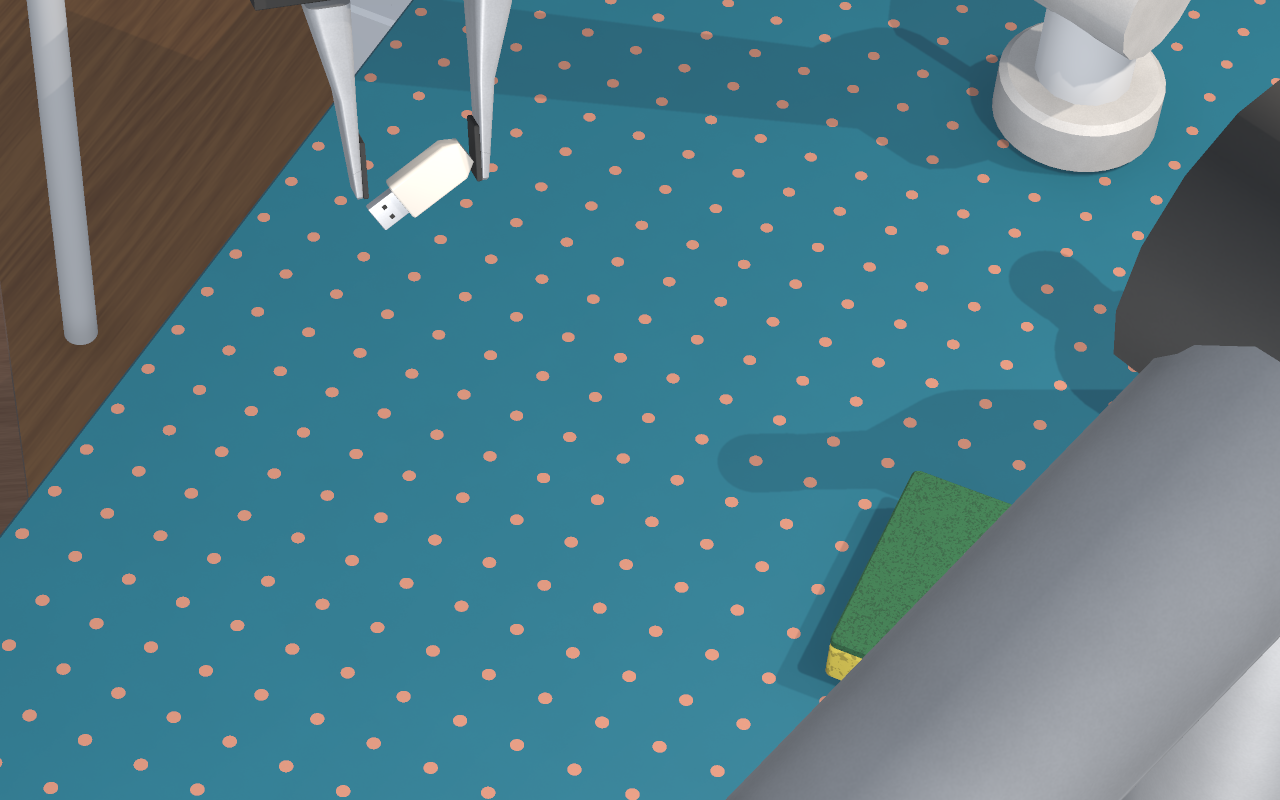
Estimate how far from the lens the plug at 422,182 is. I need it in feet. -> 4.3 ft
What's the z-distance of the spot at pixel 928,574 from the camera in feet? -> 5.2 ft
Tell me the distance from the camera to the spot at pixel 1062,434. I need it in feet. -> 5.5 ft
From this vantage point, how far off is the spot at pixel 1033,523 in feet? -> 2.3 ft
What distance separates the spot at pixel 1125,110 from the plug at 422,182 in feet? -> 1.9 ft
